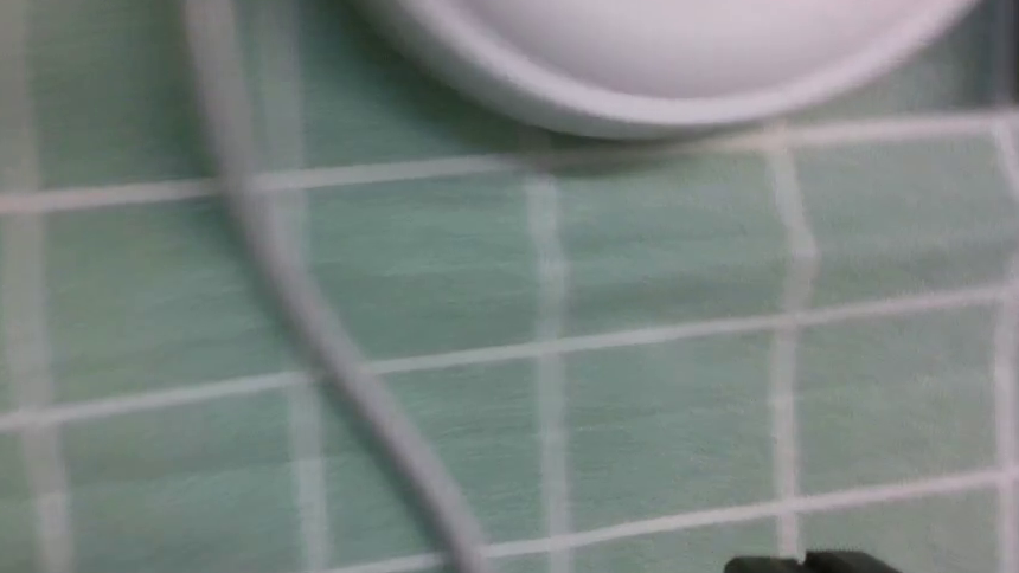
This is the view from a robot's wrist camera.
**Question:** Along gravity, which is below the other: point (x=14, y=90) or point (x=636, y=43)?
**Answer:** point (x=14, y=90)

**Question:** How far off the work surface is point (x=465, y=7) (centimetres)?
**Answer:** ~2.9 centimeters

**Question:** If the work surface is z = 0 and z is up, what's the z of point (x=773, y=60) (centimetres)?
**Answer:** ~2.8 centimeters

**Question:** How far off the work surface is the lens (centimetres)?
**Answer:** ~20.6 centimeters

